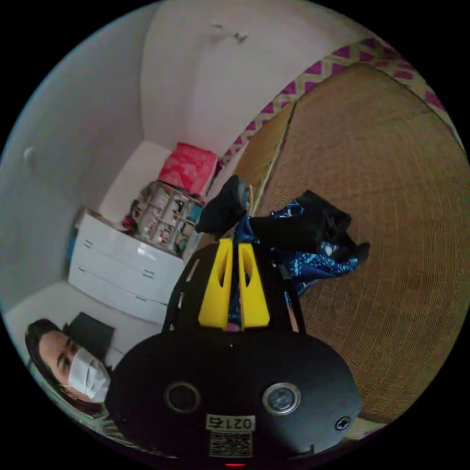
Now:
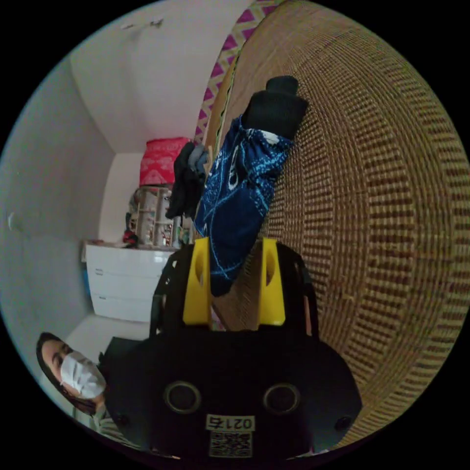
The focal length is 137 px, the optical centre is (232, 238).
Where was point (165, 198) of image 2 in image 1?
[175, 200]
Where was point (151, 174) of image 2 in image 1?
[171, 174]
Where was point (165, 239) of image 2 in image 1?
[162, 238]
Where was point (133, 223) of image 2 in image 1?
[138, 211]
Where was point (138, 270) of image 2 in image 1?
[127, 258]
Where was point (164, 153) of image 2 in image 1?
[190, 160]
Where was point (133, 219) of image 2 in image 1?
[139, 208]
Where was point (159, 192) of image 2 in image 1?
[172, 193]
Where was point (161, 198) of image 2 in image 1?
[172, 199]
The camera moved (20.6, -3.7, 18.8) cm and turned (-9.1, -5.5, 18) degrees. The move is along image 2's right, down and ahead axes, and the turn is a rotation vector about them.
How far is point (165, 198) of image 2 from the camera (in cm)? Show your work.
In image 1: (175, 200)
Lens distortion: too large to triangulate
Depth by eye: about 315.4 cm
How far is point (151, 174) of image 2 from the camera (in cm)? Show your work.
In image 1: (171, 174)
Lens distortion: too large to triangulate
Depth by eye: about 267.5 cm
